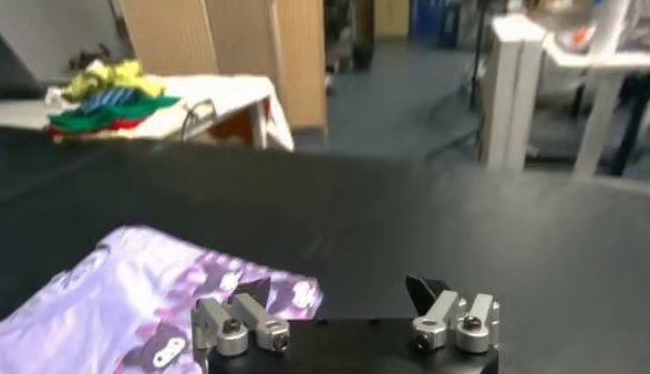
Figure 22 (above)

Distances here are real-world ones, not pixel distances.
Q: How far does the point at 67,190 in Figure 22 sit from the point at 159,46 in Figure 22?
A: About 1.73 m
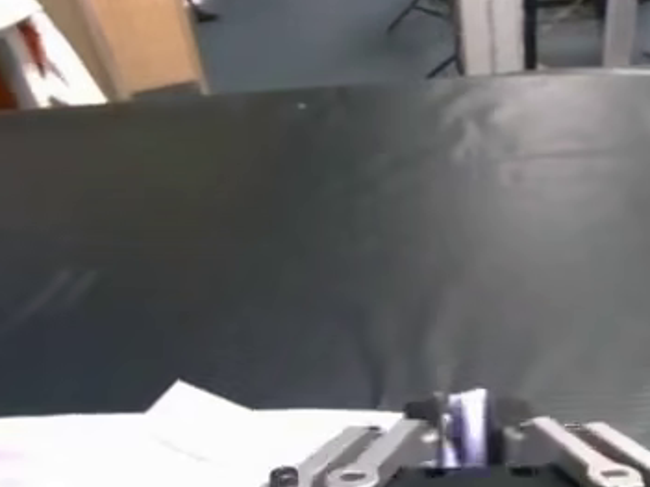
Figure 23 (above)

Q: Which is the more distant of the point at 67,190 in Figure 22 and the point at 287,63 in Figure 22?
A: The point at 287,63 in Figure 22
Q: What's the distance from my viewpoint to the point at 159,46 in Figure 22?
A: About 2.00 m
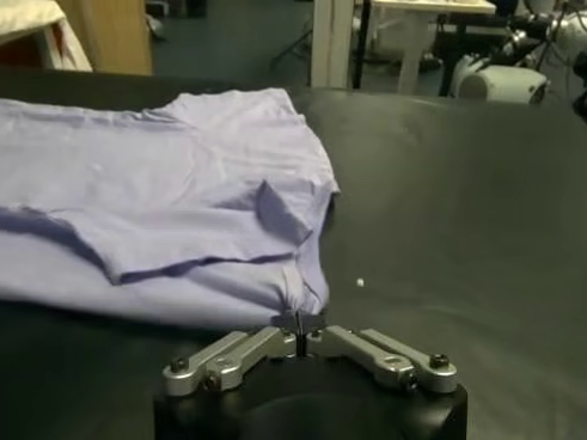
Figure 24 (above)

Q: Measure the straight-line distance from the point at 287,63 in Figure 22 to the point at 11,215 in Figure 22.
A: About 1.99 m
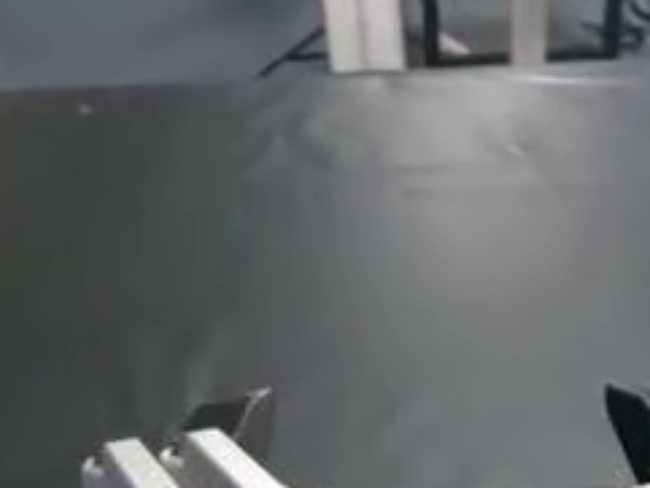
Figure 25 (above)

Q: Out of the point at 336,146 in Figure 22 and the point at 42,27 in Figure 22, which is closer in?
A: The point at 336,146 in Figure 22
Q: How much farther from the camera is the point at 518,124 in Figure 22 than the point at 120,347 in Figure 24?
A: 0.95 m
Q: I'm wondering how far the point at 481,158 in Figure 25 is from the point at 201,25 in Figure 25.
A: About 2.65 m
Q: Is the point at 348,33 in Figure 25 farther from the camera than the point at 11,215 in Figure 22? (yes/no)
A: Yes
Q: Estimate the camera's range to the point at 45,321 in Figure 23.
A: About 0.33 m
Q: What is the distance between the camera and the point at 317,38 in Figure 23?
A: About 3.28 m
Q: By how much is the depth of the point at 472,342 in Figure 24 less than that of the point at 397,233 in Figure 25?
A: 0.20 m
